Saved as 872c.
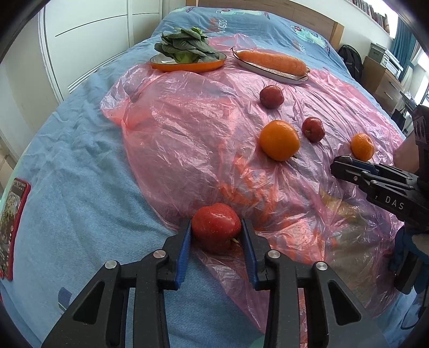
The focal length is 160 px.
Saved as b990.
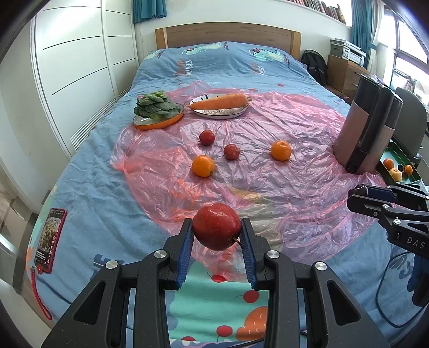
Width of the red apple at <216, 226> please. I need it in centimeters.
3.2 centimeters
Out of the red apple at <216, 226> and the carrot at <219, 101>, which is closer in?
the red apple
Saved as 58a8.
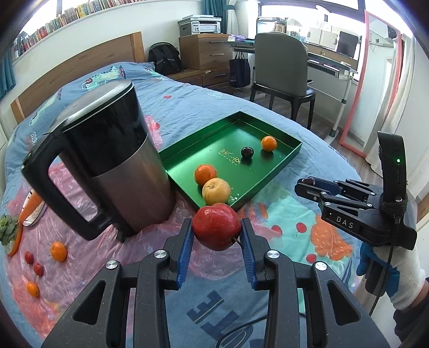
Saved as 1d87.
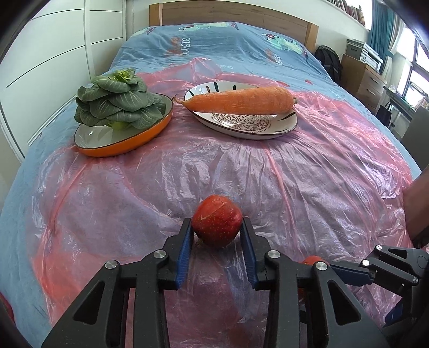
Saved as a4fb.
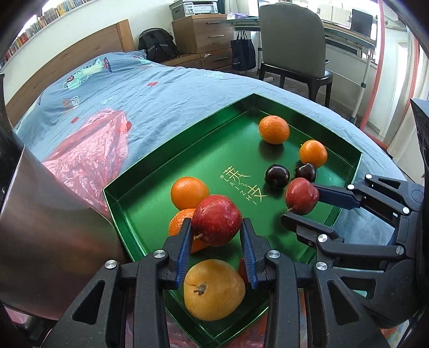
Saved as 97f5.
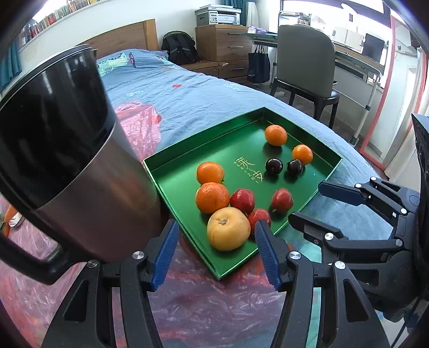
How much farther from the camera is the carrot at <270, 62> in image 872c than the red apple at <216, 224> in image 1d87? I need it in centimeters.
17.8 centimeters
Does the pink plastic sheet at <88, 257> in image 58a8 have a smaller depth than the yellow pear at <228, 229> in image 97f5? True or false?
false
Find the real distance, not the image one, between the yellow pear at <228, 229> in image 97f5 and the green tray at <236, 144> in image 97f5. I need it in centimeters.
19.2 centimeters
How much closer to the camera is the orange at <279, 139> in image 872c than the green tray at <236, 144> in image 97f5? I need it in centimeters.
17.6 centimeters
